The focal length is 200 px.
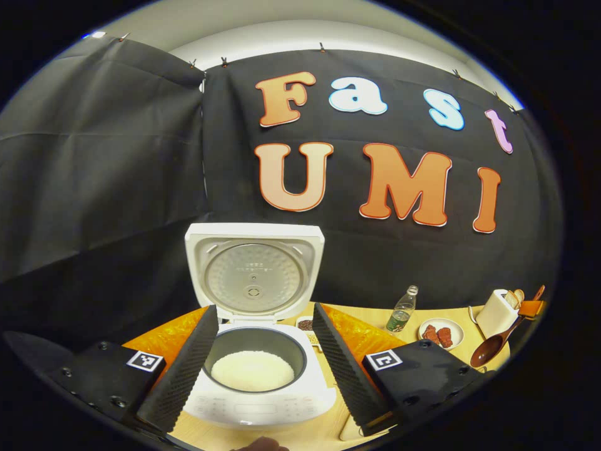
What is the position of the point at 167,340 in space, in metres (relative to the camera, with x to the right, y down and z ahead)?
(-0.069, 0.073, 0.074)

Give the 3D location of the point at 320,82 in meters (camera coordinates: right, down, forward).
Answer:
(0.130, -0.706, 0.672)

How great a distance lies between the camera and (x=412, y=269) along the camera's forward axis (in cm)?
69.9

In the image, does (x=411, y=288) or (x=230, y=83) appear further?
(x=230, y=83)

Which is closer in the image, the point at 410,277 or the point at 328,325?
the point at 328,325

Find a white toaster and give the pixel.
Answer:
[496, 312]

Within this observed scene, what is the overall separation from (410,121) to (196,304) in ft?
4.635

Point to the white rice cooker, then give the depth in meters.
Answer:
(258, 376), 0.315 meters

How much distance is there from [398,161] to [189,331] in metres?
0.782

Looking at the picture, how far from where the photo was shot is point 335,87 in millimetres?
663

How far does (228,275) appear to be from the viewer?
1.155 ft

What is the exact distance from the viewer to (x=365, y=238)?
745 millimetres

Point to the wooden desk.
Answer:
(300, 432)

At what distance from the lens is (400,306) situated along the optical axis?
0.482m

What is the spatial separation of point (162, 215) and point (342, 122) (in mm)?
825

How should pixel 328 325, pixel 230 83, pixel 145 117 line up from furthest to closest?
pixel 230 83, pixel 145 117, pixel 328 325

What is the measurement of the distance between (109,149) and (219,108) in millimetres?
637

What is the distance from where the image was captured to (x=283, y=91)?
0.722 m

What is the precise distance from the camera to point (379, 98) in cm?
62.3

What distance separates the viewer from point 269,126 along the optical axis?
777mm
